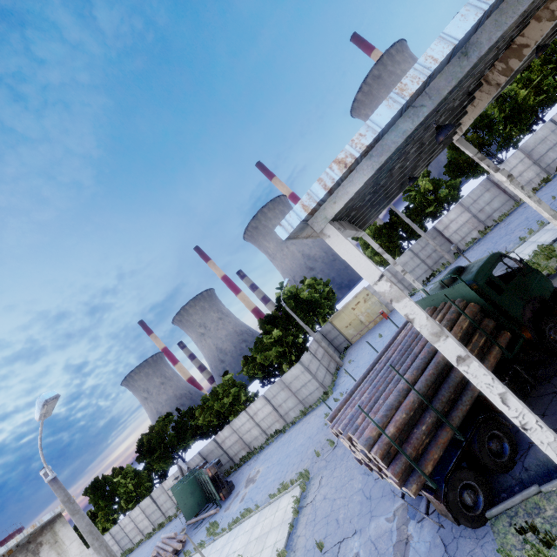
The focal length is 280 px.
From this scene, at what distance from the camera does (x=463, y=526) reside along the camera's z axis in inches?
286

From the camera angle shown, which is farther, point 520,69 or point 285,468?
point 285,468

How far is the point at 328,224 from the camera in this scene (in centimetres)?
530

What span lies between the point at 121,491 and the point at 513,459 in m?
48.7

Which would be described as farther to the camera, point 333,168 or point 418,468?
point 418,468

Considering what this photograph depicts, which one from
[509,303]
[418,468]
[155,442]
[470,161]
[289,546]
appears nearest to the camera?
[418,468]

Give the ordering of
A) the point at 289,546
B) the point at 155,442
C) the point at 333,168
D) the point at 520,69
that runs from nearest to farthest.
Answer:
the point at 333,168 < the point at 289,546 < the point at 520,69 < the point at 155,442

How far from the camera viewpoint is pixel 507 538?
6.34 m

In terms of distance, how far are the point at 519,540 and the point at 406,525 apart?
3349mm

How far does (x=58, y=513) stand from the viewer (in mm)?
11930

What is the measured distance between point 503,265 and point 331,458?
15.8m

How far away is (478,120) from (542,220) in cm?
1395

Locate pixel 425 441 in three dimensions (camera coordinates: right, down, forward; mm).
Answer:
(3811, 4241, 7238)

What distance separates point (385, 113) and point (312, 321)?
29.8 metres

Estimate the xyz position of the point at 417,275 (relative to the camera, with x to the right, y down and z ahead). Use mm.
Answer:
(14408, -316, 28906)

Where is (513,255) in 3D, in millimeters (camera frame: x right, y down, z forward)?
(15004, -1470, 17750)

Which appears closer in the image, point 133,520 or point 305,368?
point 305,368

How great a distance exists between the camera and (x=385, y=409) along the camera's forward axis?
24.2ft

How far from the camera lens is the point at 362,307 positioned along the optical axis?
31.3 m

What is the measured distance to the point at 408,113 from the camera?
4414 millimetres

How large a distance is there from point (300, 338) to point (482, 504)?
24.8 metres

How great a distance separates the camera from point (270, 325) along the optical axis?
1219 inches

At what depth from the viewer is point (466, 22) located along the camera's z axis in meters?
3.69
